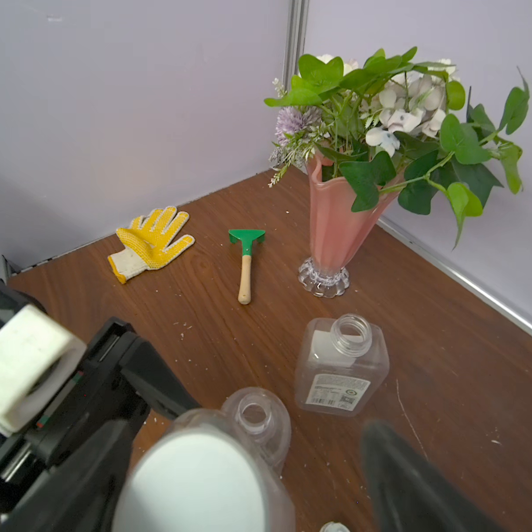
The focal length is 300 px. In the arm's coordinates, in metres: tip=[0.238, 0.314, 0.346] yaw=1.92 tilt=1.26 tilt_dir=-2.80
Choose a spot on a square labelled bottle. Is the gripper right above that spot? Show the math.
Square labelled bottle: at (341, 368)
Where the gripper would land: below the picture
Offset right in the picture ~ 0.115 m
Offset up in the picture ~ 0.127 m
Picture right, in the arm's axes = (cos(yaw), sin(yaw)) = (cos(1.92), sin(1.92)) = (-0.342, 0.940)
Picture up, in the arm's axes = (-sin(yaw), cos(yaw)) = (-0.940, -0.342)
Move = offset right * picture right + offset up * picture up = 0.115 * (-0.342, 0.940) + 0.127 * (-0.940, -0.342) = (-0.159, 0.065) m
New position = tip + move = (0.238, 0.314) + (-0.159, 0.065) = (0.079, 0.379) m
Distance to move = sqrt((-0.159)**2 + 0.065**2) = 0.172 m
Lined up (within 0.02 m)? 0.172 >= 0.02, so no
